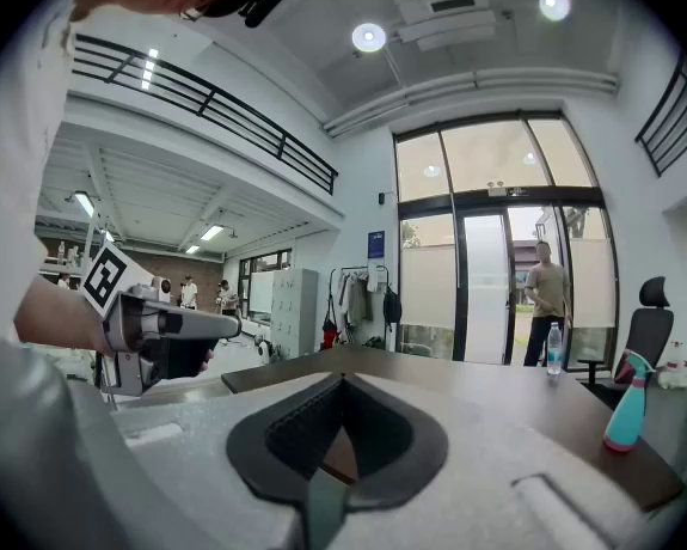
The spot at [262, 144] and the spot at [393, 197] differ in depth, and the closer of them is the spot at [262, 144].
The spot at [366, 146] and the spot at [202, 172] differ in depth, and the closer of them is the spot at [202, 172].
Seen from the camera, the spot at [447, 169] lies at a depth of eight feet.
